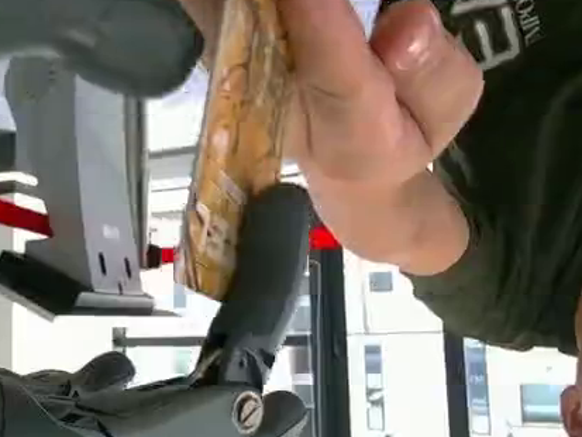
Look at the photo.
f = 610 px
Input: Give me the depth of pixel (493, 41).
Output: Roughly 83 cm from the viewpoint.
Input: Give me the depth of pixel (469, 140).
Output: Roughly 82 cm from the viewpoint.
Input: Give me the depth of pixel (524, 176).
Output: Roughly 76 cm from the viewpoint.
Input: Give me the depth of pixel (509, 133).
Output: Roughly 78 cm from the viewpoint.
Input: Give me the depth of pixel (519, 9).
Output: Roughly 81 cm from the viewpoint.
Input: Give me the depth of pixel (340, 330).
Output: Roughly 364 cm from the viewpoint.
